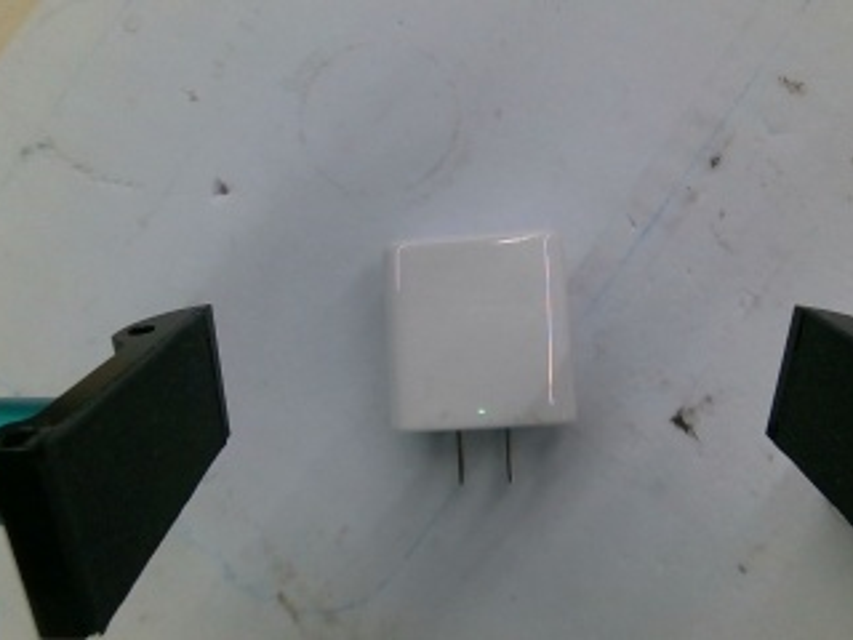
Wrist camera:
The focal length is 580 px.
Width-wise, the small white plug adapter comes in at 5 cm.
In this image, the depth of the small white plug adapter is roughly 14 cm.
